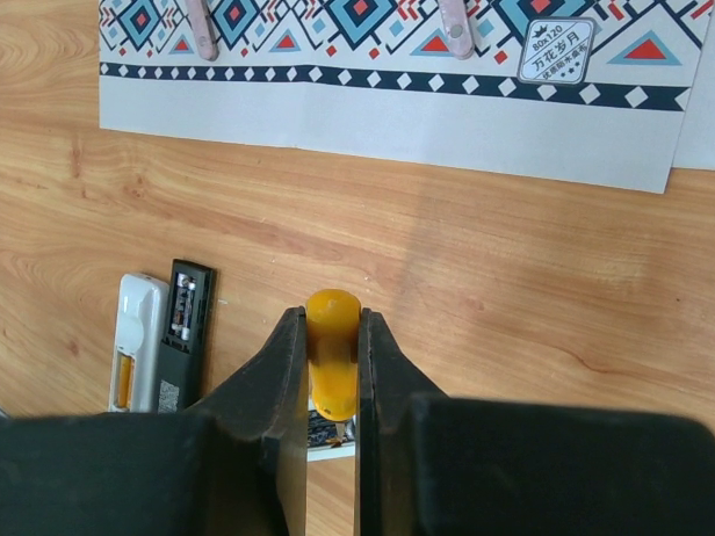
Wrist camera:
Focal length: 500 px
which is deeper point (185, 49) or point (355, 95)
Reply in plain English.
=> Of point (185, 49) and point (355, 95), the one with the larger depth is point (185, 49).
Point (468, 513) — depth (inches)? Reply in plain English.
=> Measured from the camera, point (468, 513) is 1.2 in away.
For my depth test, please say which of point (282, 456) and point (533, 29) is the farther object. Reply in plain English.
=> Of the pair point (282, 456) and point (533, 29), the one farther out is point (533, 29).
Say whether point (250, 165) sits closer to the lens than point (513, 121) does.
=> No
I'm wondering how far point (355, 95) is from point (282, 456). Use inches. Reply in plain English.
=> The Euclidean distance from point (282, 456) to point (355, 95) measures 9.6 in.
